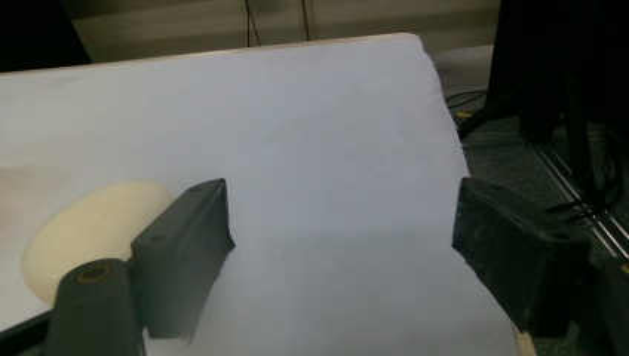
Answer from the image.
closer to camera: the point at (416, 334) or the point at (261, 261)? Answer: point at (416, 334)
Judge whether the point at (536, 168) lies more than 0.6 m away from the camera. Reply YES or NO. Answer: YES
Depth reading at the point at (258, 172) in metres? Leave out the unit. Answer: 0.220
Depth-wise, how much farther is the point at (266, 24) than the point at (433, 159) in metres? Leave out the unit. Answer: 0.862
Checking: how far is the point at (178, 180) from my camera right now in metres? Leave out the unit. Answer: 0.226
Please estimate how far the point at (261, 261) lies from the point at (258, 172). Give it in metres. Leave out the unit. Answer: 0.074
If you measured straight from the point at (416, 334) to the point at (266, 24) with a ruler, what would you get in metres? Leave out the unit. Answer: 1.119
